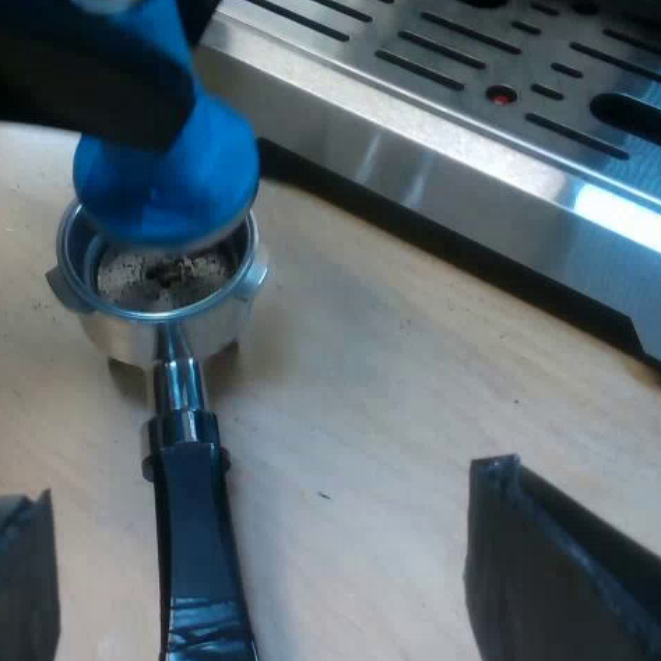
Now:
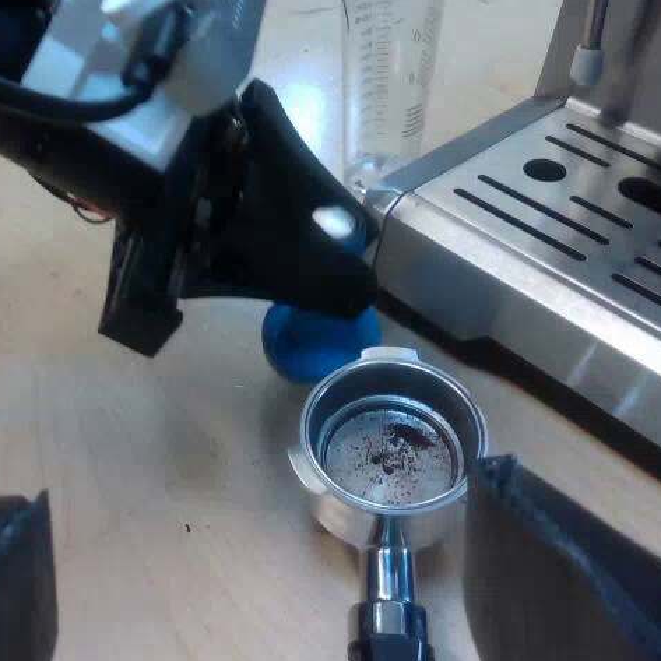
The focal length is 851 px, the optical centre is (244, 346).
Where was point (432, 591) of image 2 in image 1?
[232, 401]
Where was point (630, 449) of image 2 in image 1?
[416, 234]
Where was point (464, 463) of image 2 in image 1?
[238, 261]
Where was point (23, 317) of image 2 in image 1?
out of view
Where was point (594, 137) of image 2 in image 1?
out of view
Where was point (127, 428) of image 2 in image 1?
out of view
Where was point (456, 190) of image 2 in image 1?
out of view
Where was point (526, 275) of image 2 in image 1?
[292, 65]
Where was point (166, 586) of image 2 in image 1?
out of view
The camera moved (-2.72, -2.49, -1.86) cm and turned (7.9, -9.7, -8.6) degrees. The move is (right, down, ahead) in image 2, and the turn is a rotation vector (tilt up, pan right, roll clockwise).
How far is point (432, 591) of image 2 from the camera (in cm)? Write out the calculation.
Match in image 1: (232, 401)
Lens distortion: small
Without the rotation = (232, 401) rotated by (-7.9, 9.7, 8.6) degrees = (361, 530)
Parallax in x = 361 - 432 = -71 px
Pixels from centre = 361 - 244 = 117 px
Depth = (focal length * move right - pixels from centre * move ahead) / parallax = (851 * (-2.72) - 117 * (-1.86)) / (-71) = (-2314.72 - (-217.62)) / (-71) = -2097.1 / (-71) = 29.5 cm
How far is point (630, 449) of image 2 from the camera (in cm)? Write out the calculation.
Match in image 1: (416, 234)
Lens distortion: small
Without the rotation = (416, 234) rotated by (-7.9, 9.7, 8.6) degrees = (578, 388)
Parallax in y = 388 - 449 = -61 px
Pixels from centre = 388 - 346 = 42 px
Depth = (focal length * move down - pixels from centre * move ahead) / parallax = (851 * (-2.49) - 42 * (-1.86)) / (-61) = (-2118.99 - (-78.12)) / (-61) = -2040.87 / (-61) = 33.5 cm
